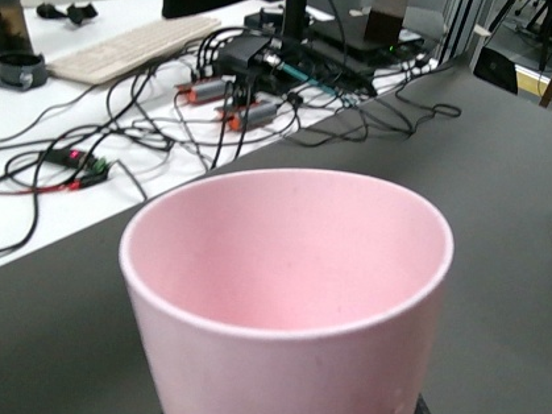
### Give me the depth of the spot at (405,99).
107.6 cm

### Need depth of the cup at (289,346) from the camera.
8.1 cm

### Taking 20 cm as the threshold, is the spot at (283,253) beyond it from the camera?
no

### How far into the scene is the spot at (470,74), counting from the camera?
126.1 cm

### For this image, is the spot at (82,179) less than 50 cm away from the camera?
no

